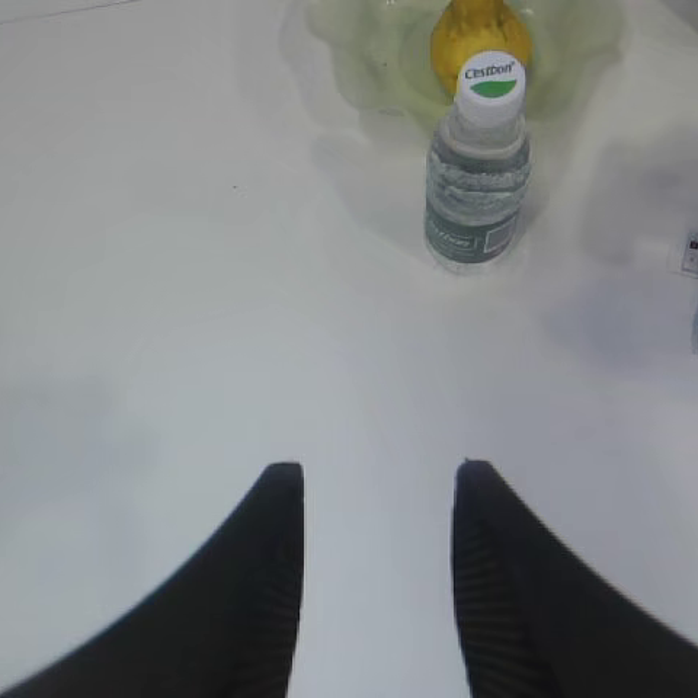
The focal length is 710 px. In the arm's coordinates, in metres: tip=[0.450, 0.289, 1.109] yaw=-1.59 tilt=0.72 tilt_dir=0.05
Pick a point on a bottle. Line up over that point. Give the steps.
Bottle: pixel (482, 149)
Going straight down, the gripper lands at: (401, 567)
Offset right in the image: about 0.044 m
Offset up in the image: about 0.201 m
Image right, in the arm's axes = (cos(yaw), sin(yaw)) = (cos(-1.59), sin(-1.59)) = (-0.019, -1.000)
Image up, in the arm's axes = (-sin(yaw), cos(yaw)) = (1.000, -0.019)
Move = offset right * image right + offset up * image up = 0.044 * (-0.019, -1.000) + 0.201 * (1.000, -0.019) = (0.200, -0.048) m
New position = tip + move = (0.450, 0.289) + (0.200, -0.048) = (0.650, 0.241) m
Length of the move = sqrt(0.200^2 + (-0.048)^2) = 0.206 m
Already lined up (within 0.02 m)? 0.206 >= 0.02, so no
